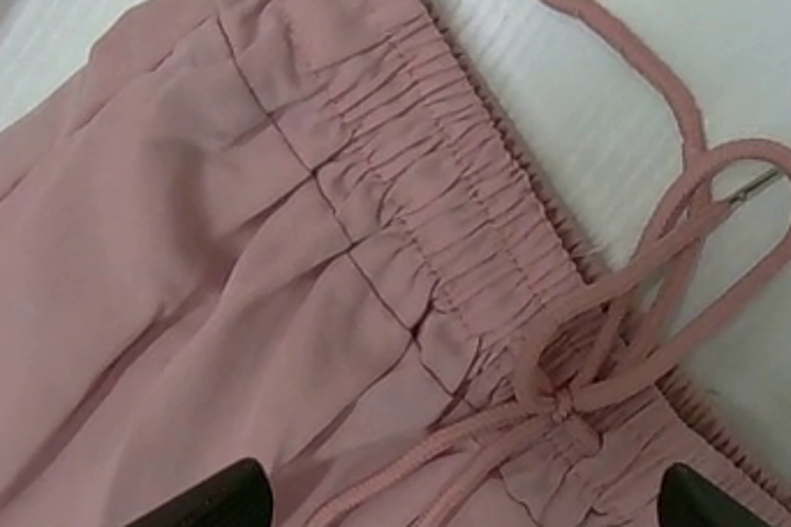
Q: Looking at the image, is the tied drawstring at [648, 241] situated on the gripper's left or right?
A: right
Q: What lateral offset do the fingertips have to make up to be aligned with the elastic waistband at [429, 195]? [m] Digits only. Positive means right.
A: -0.011
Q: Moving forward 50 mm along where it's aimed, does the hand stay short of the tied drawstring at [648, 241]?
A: Yes.
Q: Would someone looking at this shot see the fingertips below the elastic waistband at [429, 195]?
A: Yes.
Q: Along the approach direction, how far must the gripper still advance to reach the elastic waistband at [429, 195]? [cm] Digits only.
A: 9.2
